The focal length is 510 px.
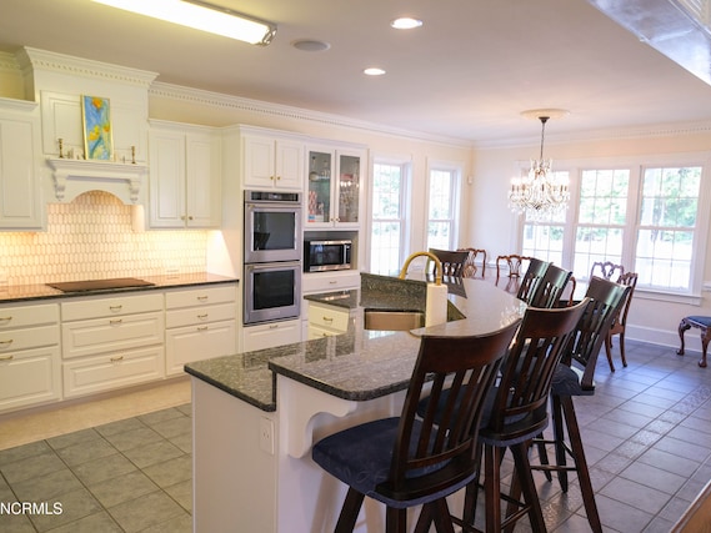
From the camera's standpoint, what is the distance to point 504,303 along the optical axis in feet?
9.40

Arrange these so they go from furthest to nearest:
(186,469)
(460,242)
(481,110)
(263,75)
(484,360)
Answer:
(460,242)
(481,110)
(263,75)
(186,469)
(484,360)

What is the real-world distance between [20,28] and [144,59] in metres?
0.78

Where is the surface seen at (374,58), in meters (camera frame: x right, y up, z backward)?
(0.13, 1.40, -3.46)

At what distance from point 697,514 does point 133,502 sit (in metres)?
2.46

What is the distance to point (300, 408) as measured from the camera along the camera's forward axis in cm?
154

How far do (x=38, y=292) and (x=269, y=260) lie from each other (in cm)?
182

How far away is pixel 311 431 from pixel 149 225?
3.20 meters

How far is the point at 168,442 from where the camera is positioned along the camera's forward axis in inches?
130

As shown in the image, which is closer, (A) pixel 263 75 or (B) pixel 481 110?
(A) pixel 263 75

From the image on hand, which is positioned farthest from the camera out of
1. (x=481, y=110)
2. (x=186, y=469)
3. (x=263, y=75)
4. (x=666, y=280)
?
(x=666, y=280)

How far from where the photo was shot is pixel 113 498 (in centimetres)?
265

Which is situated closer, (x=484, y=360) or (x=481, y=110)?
(x=484, y=360)

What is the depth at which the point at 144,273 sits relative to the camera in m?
4.52

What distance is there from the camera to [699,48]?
238 cm

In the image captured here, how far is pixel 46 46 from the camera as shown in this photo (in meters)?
3.40

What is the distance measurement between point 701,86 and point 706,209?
2.07 metres

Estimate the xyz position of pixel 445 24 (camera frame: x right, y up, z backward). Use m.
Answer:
(0.49, 1.32, -2.81)

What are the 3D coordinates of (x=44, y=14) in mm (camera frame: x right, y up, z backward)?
(-1699, 1379, -2788)

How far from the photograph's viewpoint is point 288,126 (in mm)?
5293

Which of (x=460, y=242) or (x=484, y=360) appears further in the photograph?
(x=460, y=242)

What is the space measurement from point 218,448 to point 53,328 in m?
2.40

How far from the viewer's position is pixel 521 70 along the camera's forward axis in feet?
12.0
